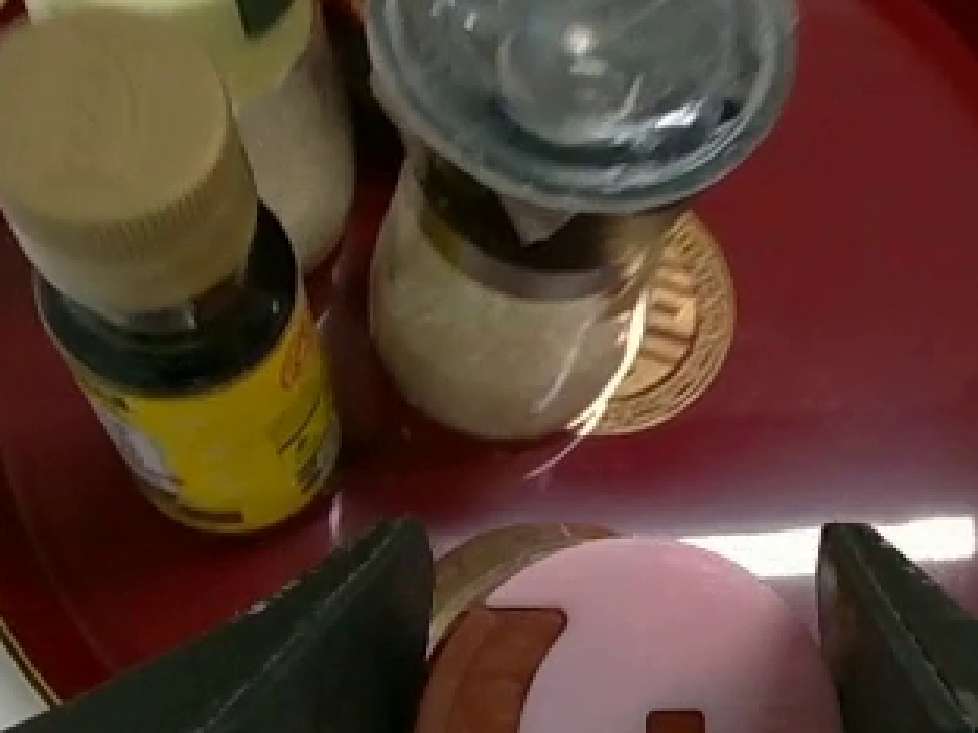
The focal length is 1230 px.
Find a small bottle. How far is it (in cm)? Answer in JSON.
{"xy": [95, 114], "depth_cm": 13.6}
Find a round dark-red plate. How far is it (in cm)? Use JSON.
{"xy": [951, 368], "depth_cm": 32.4}
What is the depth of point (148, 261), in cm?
14.3
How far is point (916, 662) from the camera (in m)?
0.097
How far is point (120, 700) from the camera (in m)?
0.091
